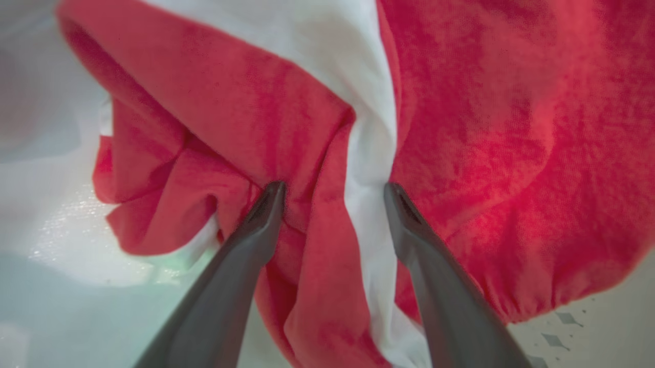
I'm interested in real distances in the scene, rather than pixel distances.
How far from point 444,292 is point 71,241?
133 mm

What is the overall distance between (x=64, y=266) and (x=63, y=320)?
2.3cm

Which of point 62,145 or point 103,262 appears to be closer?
point 62,145

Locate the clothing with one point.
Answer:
(485, 127)

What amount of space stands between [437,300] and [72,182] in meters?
0.127

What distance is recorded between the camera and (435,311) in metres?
0.061

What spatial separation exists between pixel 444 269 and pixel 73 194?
13.0cm

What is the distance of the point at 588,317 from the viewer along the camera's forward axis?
0.359 ft

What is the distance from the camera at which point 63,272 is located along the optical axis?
0.092 metres

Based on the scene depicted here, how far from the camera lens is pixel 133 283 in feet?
0.341

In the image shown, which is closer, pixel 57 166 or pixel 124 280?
pixel 57 166

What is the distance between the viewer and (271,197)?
89 mm

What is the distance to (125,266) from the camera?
0.337ft

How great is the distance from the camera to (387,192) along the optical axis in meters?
0.094

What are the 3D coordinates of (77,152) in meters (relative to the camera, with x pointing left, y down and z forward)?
(0.089, -0.008, 0.084)

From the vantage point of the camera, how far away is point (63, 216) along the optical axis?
0.089m

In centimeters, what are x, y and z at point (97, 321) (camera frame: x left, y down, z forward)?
(9.8, 6.2, 9.9)
